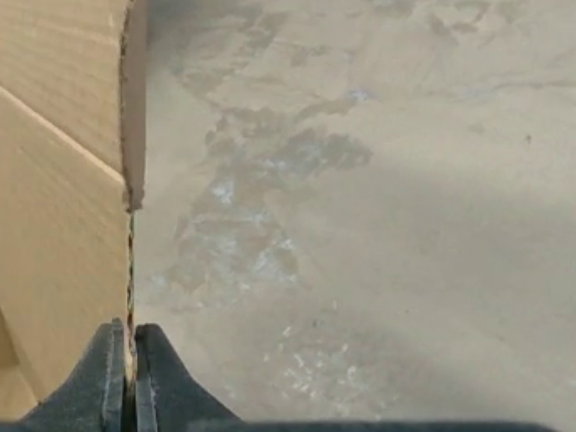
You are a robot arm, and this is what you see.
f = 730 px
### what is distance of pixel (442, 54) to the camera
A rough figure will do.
465 mm

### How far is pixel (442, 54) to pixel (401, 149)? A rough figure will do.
84 mm

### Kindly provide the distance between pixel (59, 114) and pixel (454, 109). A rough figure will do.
292 mm

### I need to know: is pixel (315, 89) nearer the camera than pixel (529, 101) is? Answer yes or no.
No

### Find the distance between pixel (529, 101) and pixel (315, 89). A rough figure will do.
134 mm

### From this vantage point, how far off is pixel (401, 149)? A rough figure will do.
417 mm

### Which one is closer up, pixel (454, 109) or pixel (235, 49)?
Pixel (454, 109)

